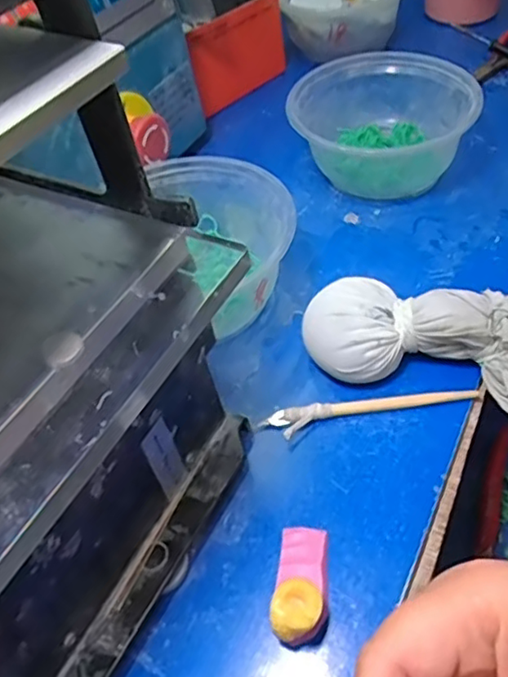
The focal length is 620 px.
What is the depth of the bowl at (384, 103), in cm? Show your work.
Opposite edges: (284, 109), (482, 109)
Actual span across the line of sight ~ 15.0 cm
Span in the image = 482 - 284 = 198 px
Distance = focal length * actual span / span in the image = 620 * 15.0 / 198 = 47.0 cm
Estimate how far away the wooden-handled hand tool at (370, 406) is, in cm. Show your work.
Opposite edges: (283, 432), (480, 390)
Actual span across the line of sight ~ 10.8 cm
Span in the image = sqrt((480 - 283)**2 + (432 - 390)**2) = 201 px
Distance = focal length * actual span / span in the image = 620 * 10.8 / 201 = 33.3 cm
